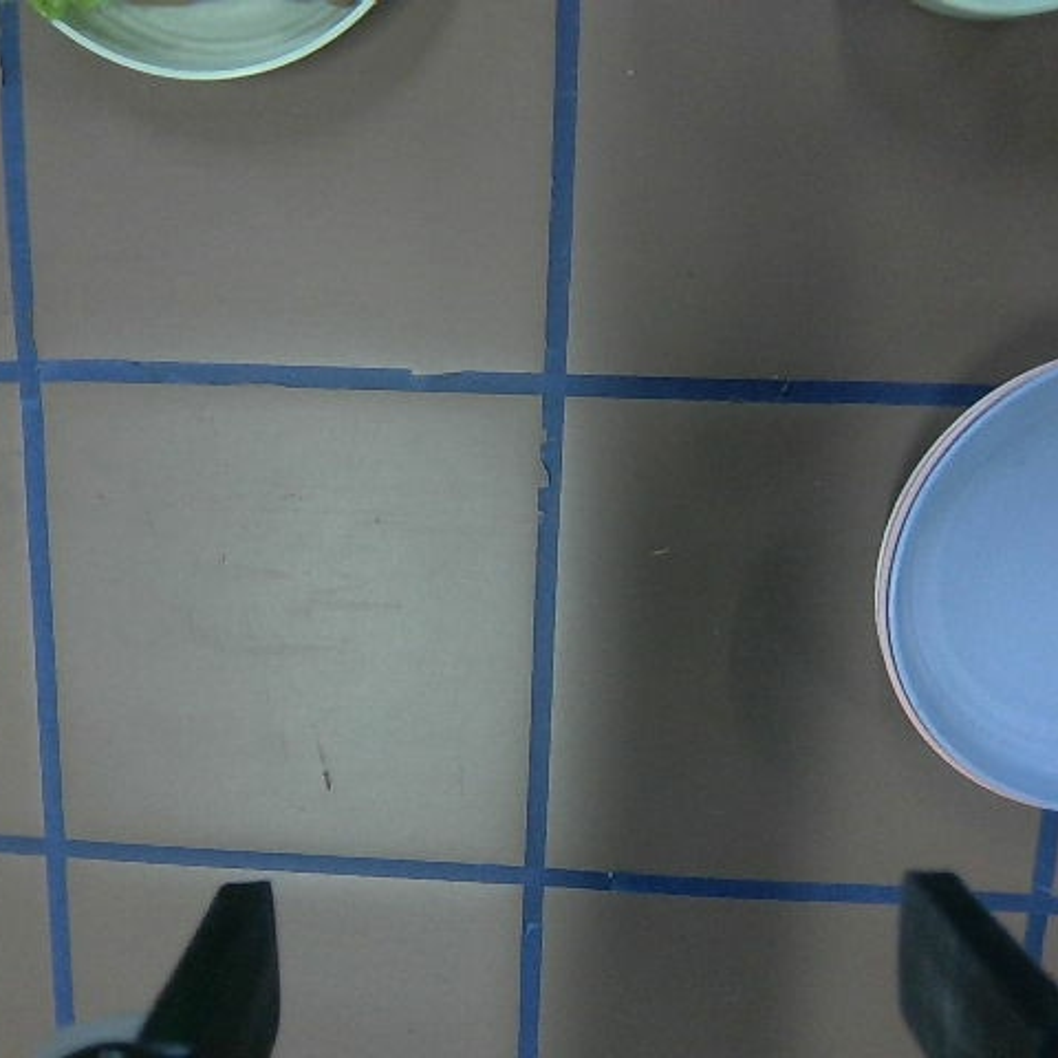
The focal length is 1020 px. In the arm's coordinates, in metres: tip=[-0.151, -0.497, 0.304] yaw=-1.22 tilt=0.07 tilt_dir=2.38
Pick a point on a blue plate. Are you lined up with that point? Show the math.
Blue plate: at (1041, 552)
Going straight down, the gripper lands at: (574, 559)
Offset right in the image: about 0.206 m
Offset up in the image: about 0.004 m
Image right, in the arm's axes = (cos(yaw), sin(yaw)) = (cos(-1.22), sin(-1.22)) = (0.344, -0.939)
Image up, in the arm's axes = (-sin(yaw), cos(yaw)) = (0.939, 0.344)
Move = offset right * image right + offset up * image up = 0.206 * (0.344, -0.939) + 0.004 * (0.939, 0.344) = (0.075, -0.192) m
Target = tip + move = (-0.151, -0.497) + (0.075, -0.192) = (-0.076, -0.689) m
Distance to move = sqrt(0.075^2 + (-0.192)^2) = 0.206 m
Lined up (within 0.02 m)? 0.206 >= 0.02, so no
